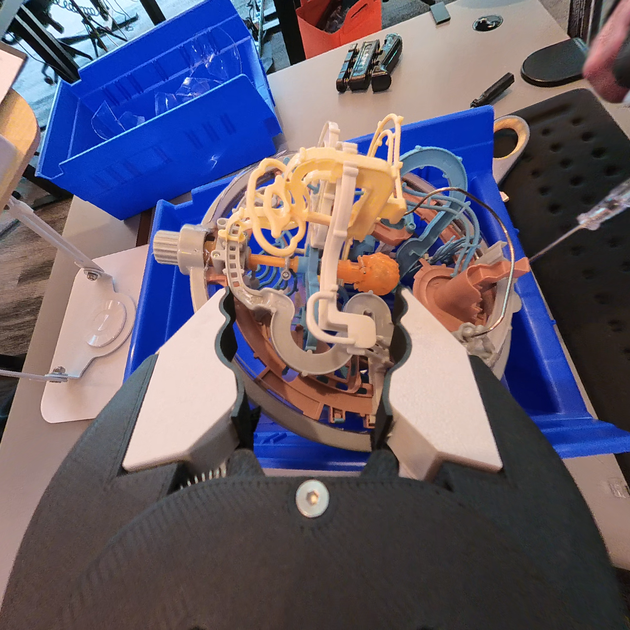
**Question:** What is the distance between the point at [135, 7] and the point at [403, 31], measured point to point (cm)?
**Answer:** ~402.1 cm

**Question:** Work out how far the point at [538, 222] is from the camera's viewpoint. Use cm.
**Answer:** The depth is 23.4 cm.

**Question:** Please verify whether the lens is less than 24 cm from the point at [313, 370]. Answer yes or no.
**Answer:** Yes

**Question:** If you measured straight from the point at [538, 222] to the point at [422, 467] with a ruler, what would you get (cm)?
**Answer:** Around 26.9 cm.

**Question:** how far away is the point at [422, 467] from the camera in this shot
Use cm.
**Answer:** I'd say 6.4 cm.

**Question:** Compute the depth of the point at [135, 7] in camera coordinates. Use cm.
**Answer:** The point at [135, 7] sits about 266.9 cm away.

